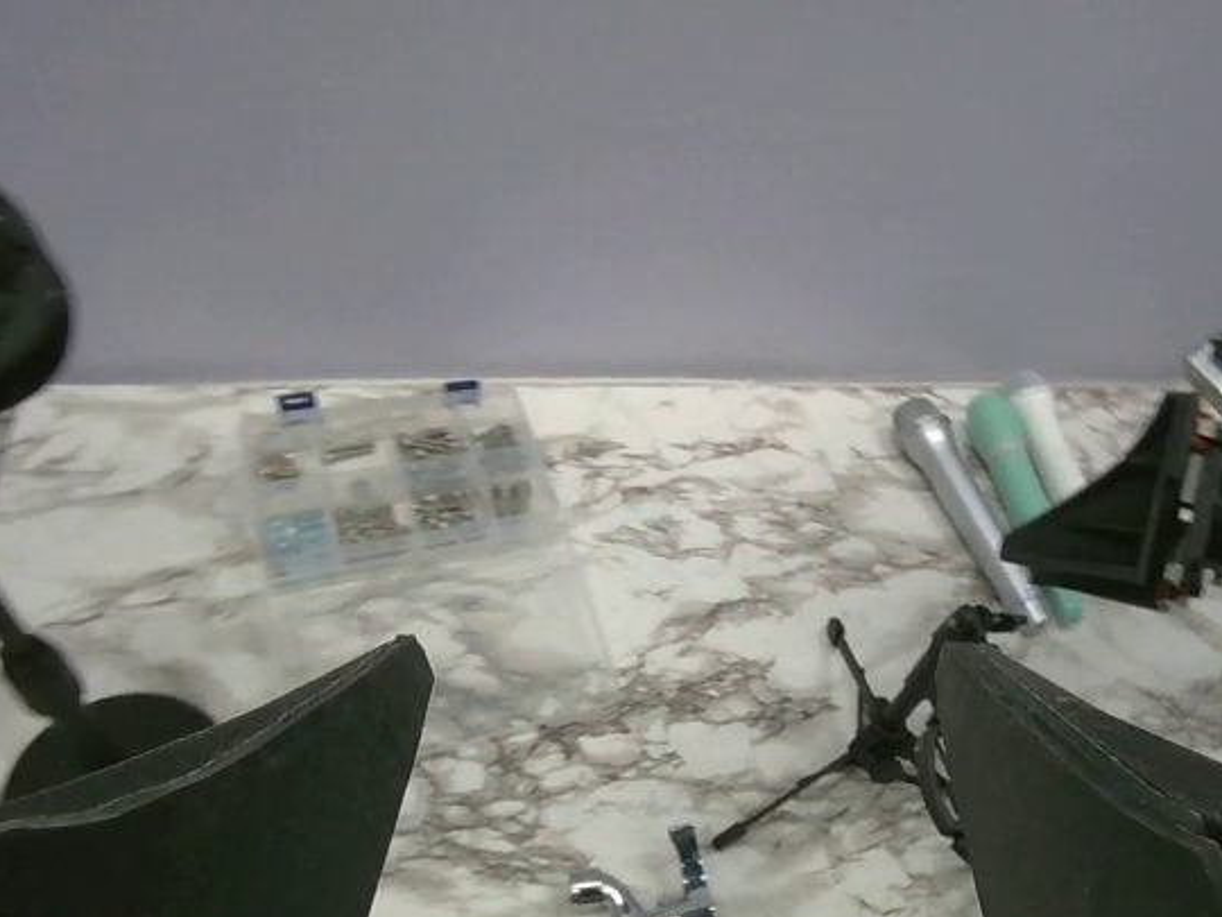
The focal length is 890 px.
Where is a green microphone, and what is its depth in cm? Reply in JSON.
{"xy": [994, 420], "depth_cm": 80.6}
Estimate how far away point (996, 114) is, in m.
0.660
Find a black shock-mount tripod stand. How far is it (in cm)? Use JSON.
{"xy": [883, 746], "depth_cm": 54.6}
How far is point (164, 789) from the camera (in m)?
0.086
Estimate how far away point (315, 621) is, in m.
0.582
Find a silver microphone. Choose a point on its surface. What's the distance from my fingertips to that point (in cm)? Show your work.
Where the fingertips would meet: pixel (687, 666), depth ≈ 14.9 cm
Silver microphone: pixel (924, 429), depth ≈ 77.4 cm
Forward = object depth - fingertip depth = 77.4 - 14.9 = 62.5 cm
Right of the fingertips ≈ 18.0 cm
Down from the fingertips ≈ -12.8 cm
Distance = sqrt(forward^2 + right^2 + down^2) = sqrt(62.5^2 + 18.0^2 + (-12.8)^2) = 66.3 cm
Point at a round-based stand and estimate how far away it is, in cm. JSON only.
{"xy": [127, 723], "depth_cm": 50.2}
